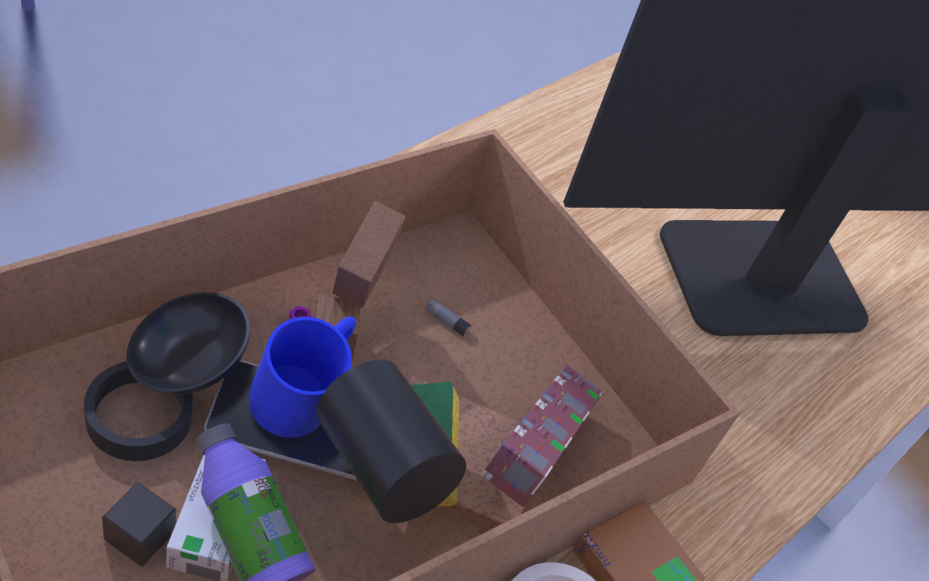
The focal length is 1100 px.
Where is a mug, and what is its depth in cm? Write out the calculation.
Pixel: (390, 441)
Edge pixels: (342, 375), (435, 506)
Size in the image = √((435 - 342)² + (506 - 375)²) = 161 px
Physical size ≈ 12.6 cm
Distance from the camera = focal length × physical size / size in the image = 1100 × 12.6 / 161 = 86.1 cm
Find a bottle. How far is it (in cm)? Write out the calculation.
Pixel: (250, 511)
Edge pixels: (214, 523), (280, 493)
Size in the image = √((280 - 214)² + (523 - 493)²) = 72 px
Physical size ≈ 5.5 cm
Distance from the camera = focal length × physical size / size in the image = 1100 × 5.5 / 72 = 84.0 cm
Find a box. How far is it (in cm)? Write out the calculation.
Pixel: (542, 436)
Edge pixels: (523, 419), (563, 449)
Size in the image = √((563 - 523)² + (449 - 419)²) = 50 px
Physical size ≈ 4.3 cm
Distance from the camera = focal length × physical size / size in the image = 1100 × 4.3 / 50 = 94.6 cm
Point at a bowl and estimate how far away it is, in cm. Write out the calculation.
Pixel: (189, 343)
Edge pixels: (130, 373), (247, 315)
Size in the image = √((247 - 130)² + (373 - 315)²) = 131 px
Physical size ≈ 11.3 cm
Distance from the camera = focal length × physical size / size in the image = 1100 × 11.3 / 131 = 94.9 cm
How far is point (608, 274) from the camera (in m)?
1.069
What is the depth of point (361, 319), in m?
1.111
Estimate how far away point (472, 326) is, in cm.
113.6
